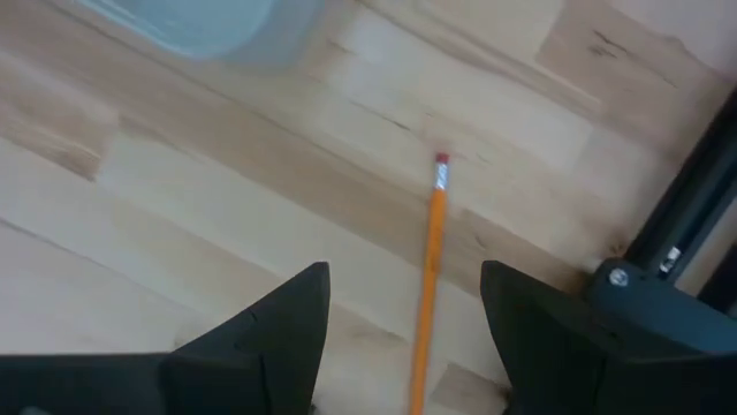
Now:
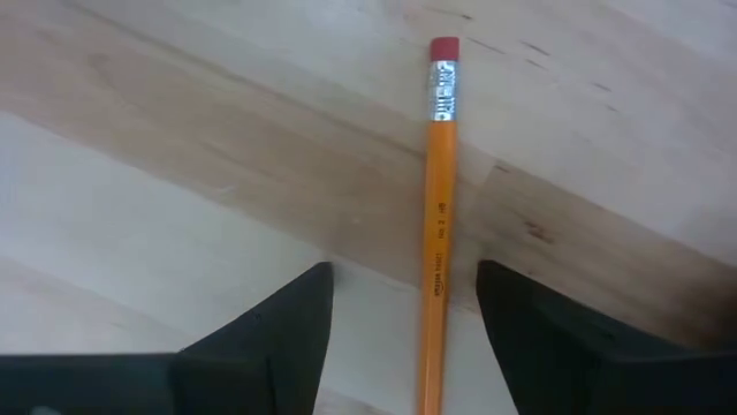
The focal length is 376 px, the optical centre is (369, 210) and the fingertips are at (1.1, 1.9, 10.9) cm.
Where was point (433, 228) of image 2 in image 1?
[433, 237]
